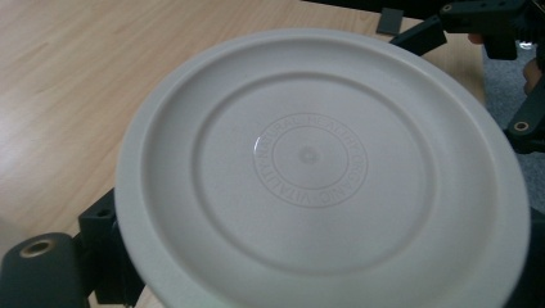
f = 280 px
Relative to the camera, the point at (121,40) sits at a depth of 26.6 cm.
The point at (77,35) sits 27.4 cm from the camera.
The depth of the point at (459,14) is 18.3 cm.
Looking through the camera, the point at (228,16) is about 28.4 cm away.
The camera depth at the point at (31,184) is 17.6 cm.
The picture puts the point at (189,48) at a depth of 25.4 cm.
